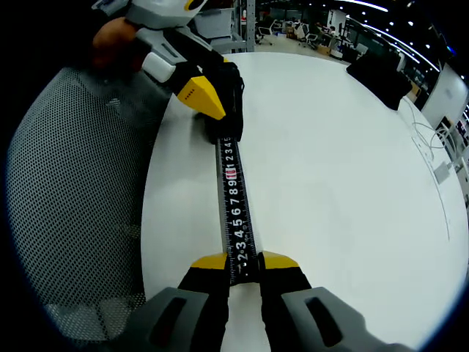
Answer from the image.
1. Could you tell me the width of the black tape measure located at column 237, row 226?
My estimate is 2.5 centimeters.
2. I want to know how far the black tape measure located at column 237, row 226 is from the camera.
12.8 centimeters or so.
